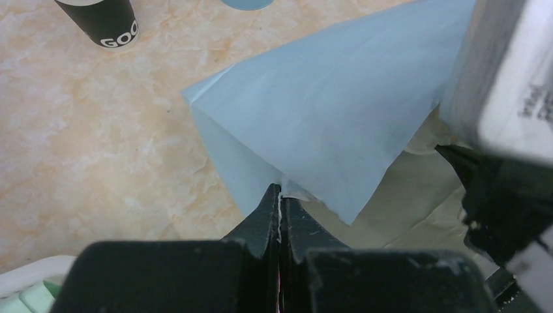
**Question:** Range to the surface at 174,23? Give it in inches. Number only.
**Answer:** 16.3

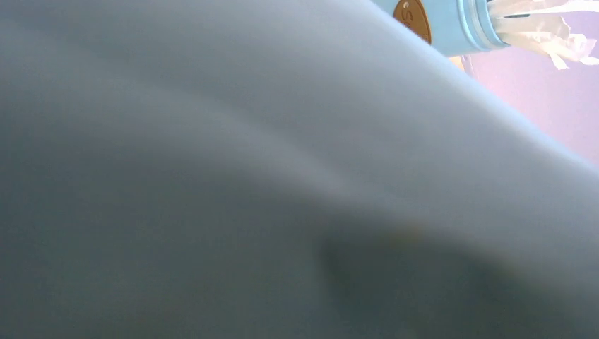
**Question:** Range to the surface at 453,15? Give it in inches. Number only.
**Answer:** 10.6

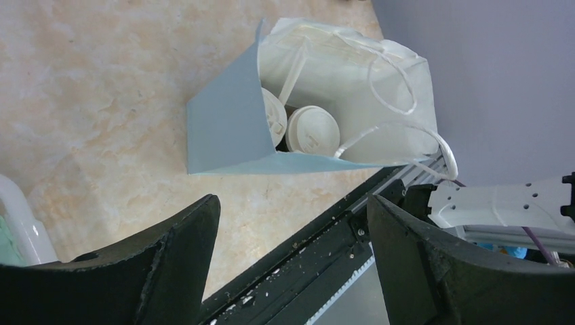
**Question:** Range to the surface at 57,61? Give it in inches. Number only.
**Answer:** 14.3

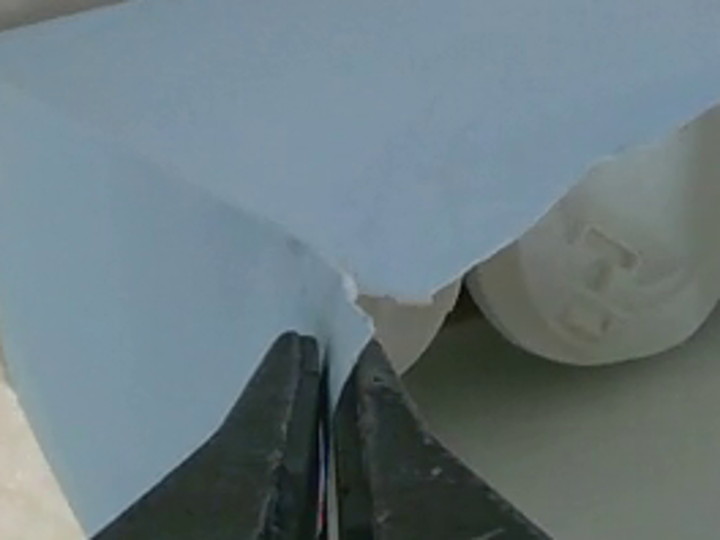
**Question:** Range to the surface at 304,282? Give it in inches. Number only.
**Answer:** 5.7

